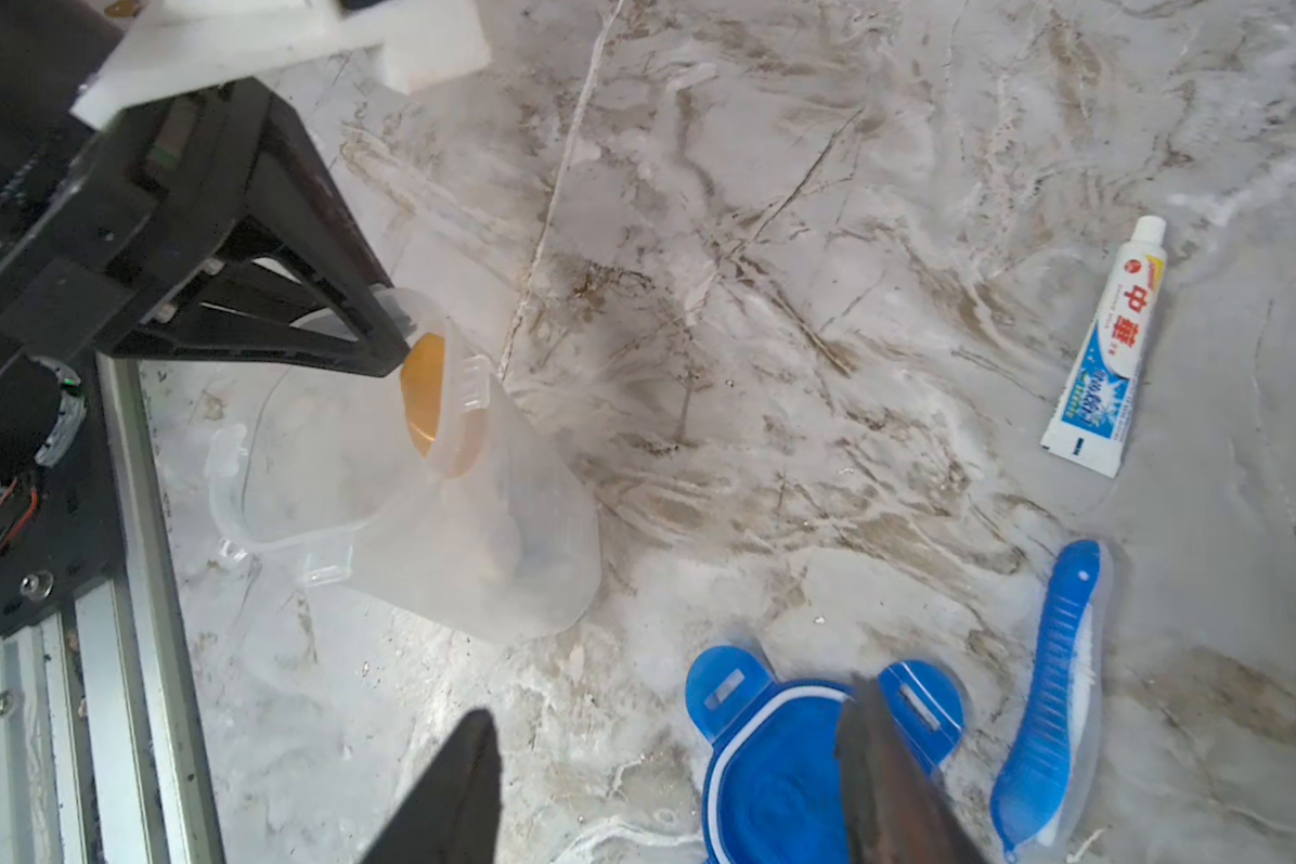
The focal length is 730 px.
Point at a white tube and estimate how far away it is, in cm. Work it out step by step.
Pixel: (1093, 414)
Endpoints: (1076, 462), (1163, 252)
Apparent span = sqrt((1163 - 1076)^2 + (462 - 252)^2) = 227 px
Actual span: about 9.1 cm
Depth = focal length * actual span / apparent span = 730 * 9.1 / 227 = 29.3 cm
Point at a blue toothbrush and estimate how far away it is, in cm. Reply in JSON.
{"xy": [1044, 785], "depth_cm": 25.1}
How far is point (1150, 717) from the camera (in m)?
0.27
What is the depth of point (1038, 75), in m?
0.37
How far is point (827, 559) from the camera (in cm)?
30.6
